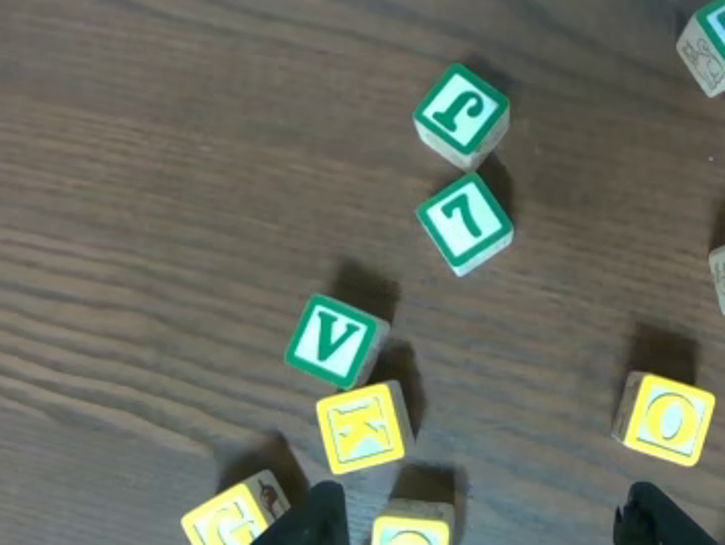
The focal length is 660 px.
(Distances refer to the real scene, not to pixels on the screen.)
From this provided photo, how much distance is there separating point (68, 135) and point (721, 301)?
309 millimetres

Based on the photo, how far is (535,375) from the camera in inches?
11.04

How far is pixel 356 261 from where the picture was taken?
0.303 meters

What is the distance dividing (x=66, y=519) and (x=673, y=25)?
0.354 metres

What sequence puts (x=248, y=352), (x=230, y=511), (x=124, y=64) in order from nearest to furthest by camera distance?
(x=230, y=511)
(x=248, y=352)
(x=124, y=64)

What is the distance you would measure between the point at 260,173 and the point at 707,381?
0.725 ft

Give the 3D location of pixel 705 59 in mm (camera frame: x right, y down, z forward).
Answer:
(147, -92, 265)

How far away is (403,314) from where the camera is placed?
29.6cm

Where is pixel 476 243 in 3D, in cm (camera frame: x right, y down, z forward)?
(4.6, -1.2, 26.2)

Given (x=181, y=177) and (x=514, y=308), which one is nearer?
(x=514, y=308)

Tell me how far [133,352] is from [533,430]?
183 mm

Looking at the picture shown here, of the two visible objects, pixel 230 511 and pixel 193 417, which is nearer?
pixel 230 511

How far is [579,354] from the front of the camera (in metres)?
0.278

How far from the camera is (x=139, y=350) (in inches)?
12.53

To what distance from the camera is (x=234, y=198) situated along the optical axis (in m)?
0.318

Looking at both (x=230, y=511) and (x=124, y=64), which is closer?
(x=230, y=511)

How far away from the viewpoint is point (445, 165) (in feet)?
0.982

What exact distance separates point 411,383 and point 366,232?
7.0 centimetres

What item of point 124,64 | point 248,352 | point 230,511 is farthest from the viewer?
point 124,64

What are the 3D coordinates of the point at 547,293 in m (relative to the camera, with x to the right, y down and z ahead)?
(0.082, 0.009, 0.283)

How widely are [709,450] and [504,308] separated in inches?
4.26

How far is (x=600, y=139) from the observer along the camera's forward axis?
0.286m

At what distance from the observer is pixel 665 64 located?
0.284 m
